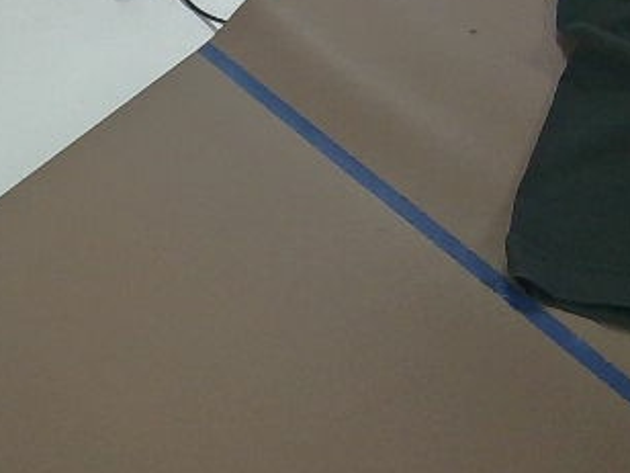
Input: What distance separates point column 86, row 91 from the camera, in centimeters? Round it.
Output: about 72 cm
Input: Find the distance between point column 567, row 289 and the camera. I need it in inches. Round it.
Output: about 20 in
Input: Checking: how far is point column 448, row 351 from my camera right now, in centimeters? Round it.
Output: about 49 cm
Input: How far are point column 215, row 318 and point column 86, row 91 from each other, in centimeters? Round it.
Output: about 29 cm
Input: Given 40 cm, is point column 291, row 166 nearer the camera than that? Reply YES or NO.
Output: NO
